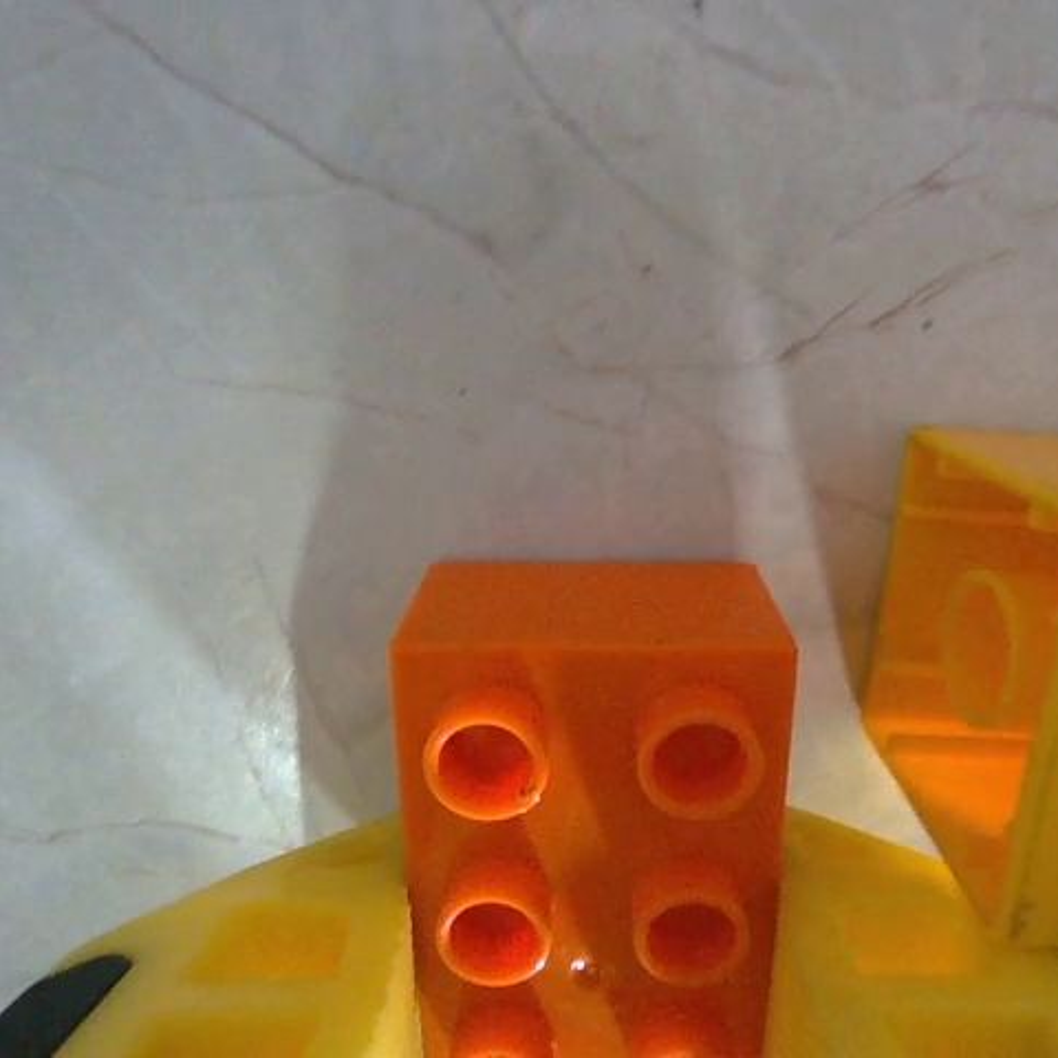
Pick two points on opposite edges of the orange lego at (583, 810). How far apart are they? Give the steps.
Real span ~ 3.1 cm
Opposite edges: (404, 810), (783, 810)
Apparent span = 783 - 404 = 379 px
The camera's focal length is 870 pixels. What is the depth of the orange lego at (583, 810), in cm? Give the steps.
Distance from the camera = focal length * real span / apparent span = 870 * 3.1 / 379 = 7.1 cm
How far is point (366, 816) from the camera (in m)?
0.09
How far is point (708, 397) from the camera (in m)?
0.08
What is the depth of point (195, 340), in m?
0.08
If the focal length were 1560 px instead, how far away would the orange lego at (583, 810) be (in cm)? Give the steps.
Distance from the camera = focal length * real span / apparent span = 1560 * 3.1 / 379 = 12.8 cm
